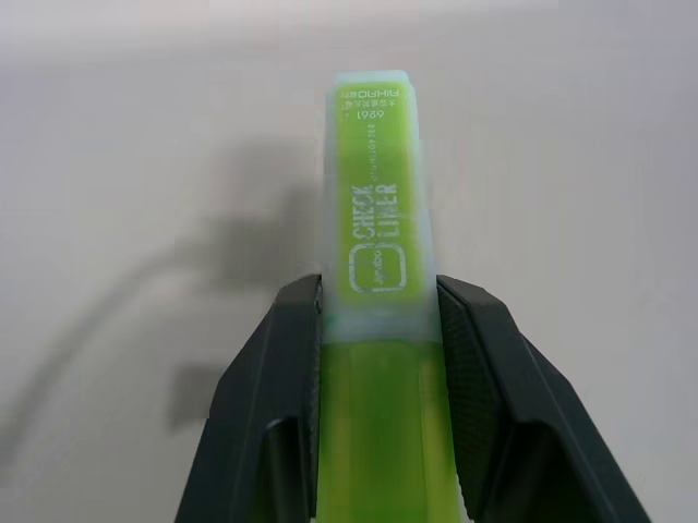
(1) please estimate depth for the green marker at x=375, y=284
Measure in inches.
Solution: 3.6 in
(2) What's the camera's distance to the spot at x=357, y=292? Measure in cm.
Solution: 9.0 cm
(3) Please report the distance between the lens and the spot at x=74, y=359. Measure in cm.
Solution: 13.3 cm
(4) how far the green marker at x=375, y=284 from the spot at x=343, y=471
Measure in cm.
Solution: 3.6 cm
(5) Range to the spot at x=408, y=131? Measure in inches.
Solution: 4.5 in
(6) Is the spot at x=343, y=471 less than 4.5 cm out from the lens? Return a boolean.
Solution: false
